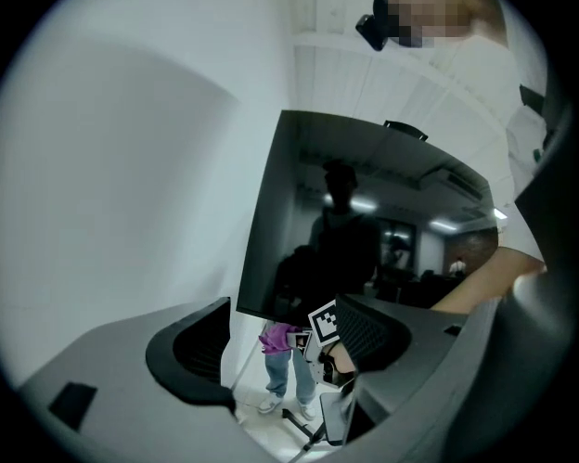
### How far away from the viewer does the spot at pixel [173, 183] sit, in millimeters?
roughly 254 mm

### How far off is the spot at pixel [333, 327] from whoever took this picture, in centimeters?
roughly 22.1 cm

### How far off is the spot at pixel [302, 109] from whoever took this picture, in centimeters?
roughly 145.6 cm

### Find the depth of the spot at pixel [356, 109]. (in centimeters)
roughly 130.1 cm

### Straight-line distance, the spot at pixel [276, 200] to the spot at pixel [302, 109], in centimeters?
roughly 184.0 cm

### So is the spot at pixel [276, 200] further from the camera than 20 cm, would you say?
yes

